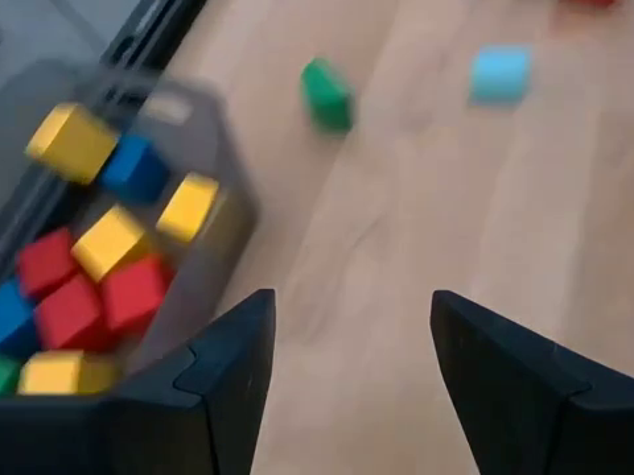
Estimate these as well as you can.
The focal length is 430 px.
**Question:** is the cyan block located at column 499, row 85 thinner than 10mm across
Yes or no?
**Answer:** No.

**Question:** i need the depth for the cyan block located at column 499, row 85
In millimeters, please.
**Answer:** 253

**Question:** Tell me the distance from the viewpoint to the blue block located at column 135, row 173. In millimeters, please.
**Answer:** 257

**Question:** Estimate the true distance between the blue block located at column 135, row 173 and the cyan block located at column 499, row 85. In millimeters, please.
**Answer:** 224

